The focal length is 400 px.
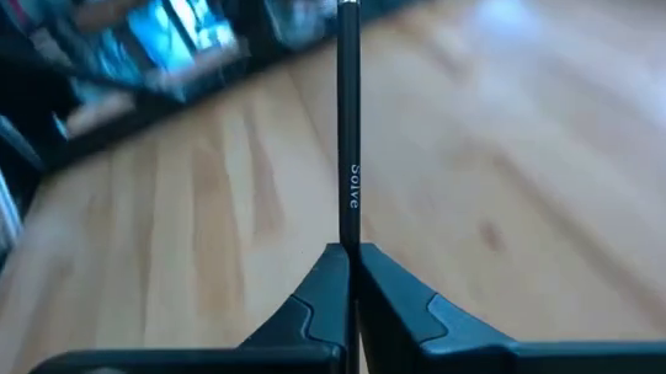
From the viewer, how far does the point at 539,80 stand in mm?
351

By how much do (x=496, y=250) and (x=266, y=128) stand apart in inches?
10.93

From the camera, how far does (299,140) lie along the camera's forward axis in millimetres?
405

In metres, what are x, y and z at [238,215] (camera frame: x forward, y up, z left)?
(0.357, -0.026, 0.085)

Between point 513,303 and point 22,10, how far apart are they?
56.1 cm

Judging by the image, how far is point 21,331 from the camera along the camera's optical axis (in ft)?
1.123

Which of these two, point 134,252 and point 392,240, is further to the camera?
point 134,252

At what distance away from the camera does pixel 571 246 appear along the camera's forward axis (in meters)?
0.242

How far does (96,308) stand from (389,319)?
34.5 cm

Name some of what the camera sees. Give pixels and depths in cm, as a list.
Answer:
- brush (349, 230): 10.4 cm

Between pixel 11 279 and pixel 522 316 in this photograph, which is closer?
pixel 522 316

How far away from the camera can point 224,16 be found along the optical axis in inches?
19.64

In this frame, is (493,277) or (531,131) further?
(531,131)

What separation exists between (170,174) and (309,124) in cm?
16.7

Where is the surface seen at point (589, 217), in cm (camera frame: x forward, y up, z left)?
(25.1, -1.9, -15.9)

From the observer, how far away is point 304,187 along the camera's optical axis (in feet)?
1.162

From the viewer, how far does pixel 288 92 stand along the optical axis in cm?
48.2

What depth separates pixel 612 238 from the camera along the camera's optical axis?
0.238 meters
